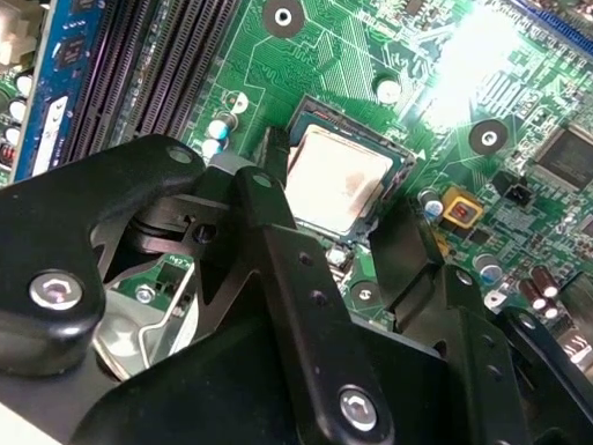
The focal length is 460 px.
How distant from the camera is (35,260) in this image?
0.218ft

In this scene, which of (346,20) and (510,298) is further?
(510,298)

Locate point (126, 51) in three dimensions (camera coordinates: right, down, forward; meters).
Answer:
(-0.050, -0.050, 0.133)

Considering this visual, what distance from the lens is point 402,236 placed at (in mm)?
142

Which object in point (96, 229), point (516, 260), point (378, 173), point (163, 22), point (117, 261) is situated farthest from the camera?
point (516, 260)

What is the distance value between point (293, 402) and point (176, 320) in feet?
0.384

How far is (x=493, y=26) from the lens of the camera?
12.9 centimetres

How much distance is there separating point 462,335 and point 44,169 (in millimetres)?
125

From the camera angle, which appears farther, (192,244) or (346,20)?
(346,20)

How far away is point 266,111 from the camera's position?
146 mm

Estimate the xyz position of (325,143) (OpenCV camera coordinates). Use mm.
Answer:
(9, -25, 144)

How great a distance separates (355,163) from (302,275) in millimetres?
72

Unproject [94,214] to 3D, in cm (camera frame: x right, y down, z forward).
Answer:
(-3.5, -0.1, 8.0)

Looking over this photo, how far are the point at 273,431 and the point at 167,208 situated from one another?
5.8cm

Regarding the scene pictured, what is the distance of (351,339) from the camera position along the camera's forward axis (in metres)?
0.075

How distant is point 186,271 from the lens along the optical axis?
0.575 ft

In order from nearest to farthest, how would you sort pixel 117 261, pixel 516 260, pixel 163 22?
pixel 117 261, pixel 163 22, pixel 516 260

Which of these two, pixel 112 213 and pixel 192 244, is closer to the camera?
pixel 112 213

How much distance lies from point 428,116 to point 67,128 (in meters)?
0.114

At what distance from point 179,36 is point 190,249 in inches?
2.55

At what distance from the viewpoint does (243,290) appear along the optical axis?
0.302ft

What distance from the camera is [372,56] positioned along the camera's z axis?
5.33 inches

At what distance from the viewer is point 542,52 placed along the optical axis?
132mm
